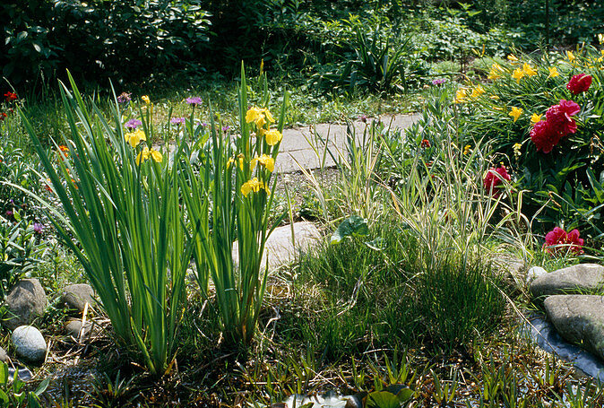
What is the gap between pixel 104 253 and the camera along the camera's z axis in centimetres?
243

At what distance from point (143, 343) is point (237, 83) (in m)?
4.38

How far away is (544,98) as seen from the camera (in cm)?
403

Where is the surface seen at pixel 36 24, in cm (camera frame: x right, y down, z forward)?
(-203, -137, 631)

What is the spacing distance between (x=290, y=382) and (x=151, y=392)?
43 cm

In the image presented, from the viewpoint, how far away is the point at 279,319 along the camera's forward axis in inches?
114

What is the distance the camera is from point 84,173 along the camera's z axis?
7.65 feet

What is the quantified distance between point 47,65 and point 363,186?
3.60 meters

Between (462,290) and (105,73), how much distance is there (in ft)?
16.3

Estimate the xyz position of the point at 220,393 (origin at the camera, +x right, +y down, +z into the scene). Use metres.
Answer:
(-0.26, 0.60, 2.59)

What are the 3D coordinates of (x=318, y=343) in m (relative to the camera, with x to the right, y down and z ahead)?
(0.06, 0.47, 2.74)

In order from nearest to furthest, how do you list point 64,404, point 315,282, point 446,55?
point 64,404 < point 315,282 < point 446,55

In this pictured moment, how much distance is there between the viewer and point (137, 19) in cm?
643

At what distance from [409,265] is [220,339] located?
29.5 inches

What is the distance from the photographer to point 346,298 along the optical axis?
2927 millimetres

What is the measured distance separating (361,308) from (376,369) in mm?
302

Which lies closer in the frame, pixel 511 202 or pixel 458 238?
pixel 458 238

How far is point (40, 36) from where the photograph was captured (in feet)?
20.1

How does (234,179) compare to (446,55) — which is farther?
(446,55)

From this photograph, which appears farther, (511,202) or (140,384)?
(511,202)

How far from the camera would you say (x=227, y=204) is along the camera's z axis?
8.18 feet

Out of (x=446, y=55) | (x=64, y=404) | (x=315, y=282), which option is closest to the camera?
(x=64, y=404)

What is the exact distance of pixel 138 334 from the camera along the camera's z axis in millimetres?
2530
